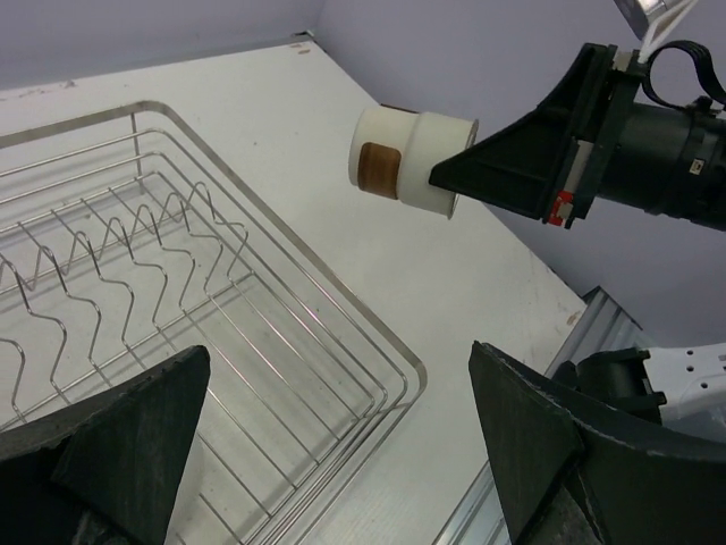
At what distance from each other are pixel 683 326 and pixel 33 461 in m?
0.84

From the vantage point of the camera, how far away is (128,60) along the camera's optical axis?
63.1 cm

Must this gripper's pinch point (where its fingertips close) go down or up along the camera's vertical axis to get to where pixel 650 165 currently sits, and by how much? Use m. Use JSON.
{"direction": "up", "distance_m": 0.084}

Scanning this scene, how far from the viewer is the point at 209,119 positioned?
2.049 feet

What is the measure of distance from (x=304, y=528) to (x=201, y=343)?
202mm

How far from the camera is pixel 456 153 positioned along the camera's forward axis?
30.0 centimetres

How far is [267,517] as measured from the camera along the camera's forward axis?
38.9cm

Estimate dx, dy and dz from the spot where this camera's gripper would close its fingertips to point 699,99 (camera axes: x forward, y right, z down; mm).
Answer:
(93, 190, -122)

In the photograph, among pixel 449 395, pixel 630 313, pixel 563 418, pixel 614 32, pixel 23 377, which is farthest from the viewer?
pixel 630 313

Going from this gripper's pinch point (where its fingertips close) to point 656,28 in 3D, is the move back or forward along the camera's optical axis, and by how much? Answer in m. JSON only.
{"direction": "forward", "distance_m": 0.081}

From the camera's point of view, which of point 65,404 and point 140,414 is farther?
point 65,404

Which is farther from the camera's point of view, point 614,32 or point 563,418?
point 614,32

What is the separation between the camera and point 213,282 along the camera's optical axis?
19.35 inches

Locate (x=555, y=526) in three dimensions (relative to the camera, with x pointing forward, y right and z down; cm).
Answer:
(8.8, 3.7, 5.0)

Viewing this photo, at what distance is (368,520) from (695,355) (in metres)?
0.36

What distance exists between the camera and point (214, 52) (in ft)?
2.38

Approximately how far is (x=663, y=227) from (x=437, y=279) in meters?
0.35

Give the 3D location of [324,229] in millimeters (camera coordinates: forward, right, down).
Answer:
(597, -61, -62)

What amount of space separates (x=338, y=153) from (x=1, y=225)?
1.418 feet

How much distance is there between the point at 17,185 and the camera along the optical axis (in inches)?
18.20

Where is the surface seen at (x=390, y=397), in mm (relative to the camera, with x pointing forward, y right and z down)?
(500, 23, 138)

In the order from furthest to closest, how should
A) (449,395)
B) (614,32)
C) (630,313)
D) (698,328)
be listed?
(630,313) → (698,328) → (614,32) → (449,395)

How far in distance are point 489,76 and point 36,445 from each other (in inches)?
30.60

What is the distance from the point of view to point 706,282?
65.2cm

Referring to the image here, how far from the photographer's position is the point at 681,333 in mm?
707

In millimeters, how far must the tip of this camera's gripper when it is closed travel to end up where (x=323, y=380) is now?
343

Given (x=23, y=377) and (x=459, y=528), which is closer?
(x=23, y=377)
